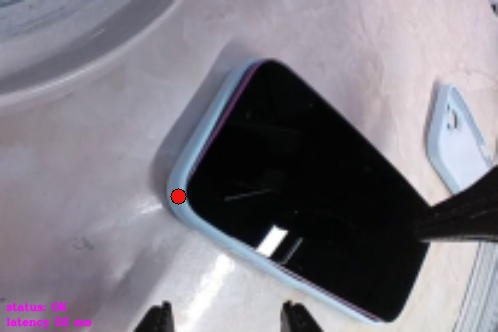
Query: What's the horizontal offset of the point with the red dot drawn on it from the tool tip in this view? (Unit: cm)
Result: 1.6 centimeters to the left
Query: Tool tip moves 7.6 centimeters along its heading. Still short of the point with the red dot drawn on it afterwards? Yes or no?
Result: no
